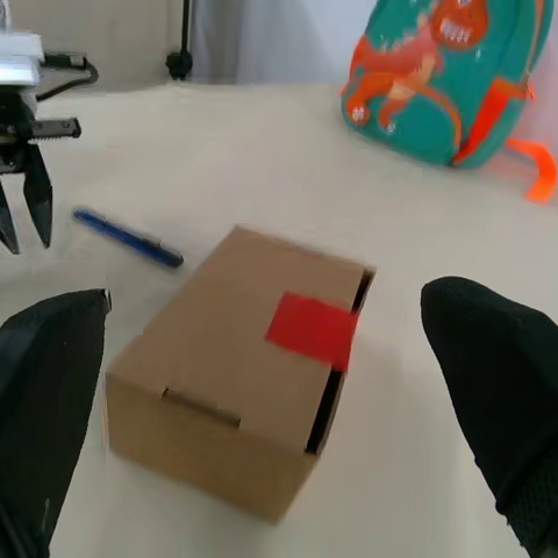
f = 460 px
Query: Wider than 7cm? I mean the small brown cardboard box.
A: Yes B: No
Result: A
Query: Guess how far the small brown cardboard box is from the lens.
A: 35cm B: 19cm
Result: B
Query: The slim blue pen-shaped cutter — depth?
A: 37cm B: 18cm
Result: A
